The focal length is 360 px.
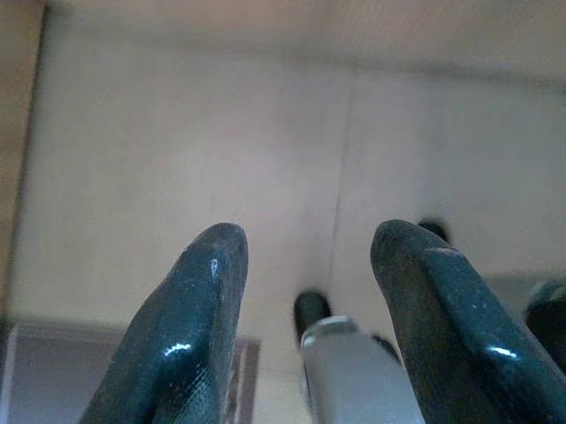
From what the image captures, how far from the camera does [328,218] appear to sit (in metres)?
0.646

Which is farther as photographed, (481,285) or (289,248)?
(289,248)

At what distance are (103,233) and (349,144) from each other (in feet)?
1.534

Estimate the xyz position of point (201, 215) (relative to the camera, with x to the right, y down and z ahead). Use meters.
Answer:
(-0.151, 0.010, 0.639)

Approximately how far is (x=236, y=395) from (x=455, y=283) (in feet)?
2.204

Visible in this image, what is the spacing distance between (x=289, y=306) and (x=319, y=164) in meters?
0.260

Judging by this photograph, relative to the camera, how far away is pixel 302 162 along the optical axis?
0.642 m

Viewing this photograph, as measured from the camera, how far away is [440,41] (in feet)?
1.772

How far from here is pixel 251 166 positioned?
0.640 meters

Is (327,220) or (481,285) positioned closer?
(481,285)

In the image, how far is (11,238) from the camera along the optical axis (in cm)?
62.5

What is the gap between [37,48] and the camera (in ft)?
2.000

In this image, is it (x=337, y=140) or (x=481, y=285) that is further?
(x=337, y=140)

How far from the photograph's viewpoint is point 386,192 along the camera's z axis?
651 millimetres

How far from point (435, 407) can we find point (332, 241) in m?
0.582

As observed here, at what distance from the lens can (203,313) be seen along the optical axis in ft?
0.196

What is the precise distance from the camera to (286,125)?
0.638 meters

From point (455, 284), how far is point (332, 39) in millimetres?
588

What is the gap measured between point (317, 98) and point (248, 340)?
0.451 meters

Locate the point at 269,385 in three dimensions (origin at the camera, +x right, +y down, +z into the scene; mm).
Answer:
(-30, 319, 644)

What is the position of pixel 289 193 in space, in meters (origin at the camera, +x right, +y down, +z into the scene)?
(0.007, -0.028, 0.643)
